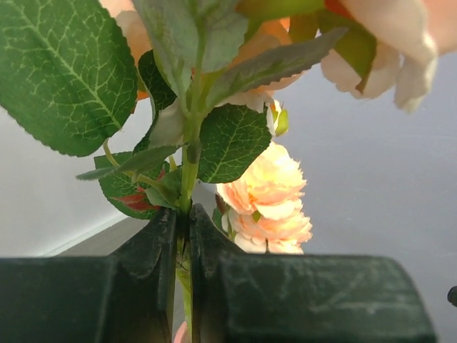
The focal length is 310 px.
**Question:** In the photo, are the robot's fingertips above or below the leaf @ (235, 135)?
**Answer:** below

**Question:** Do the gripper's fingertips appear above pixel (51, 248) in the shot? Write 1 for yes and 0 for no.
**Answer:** 1

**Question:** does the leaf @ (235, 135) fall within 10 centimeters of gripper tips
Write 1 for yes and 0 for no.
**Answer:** 1

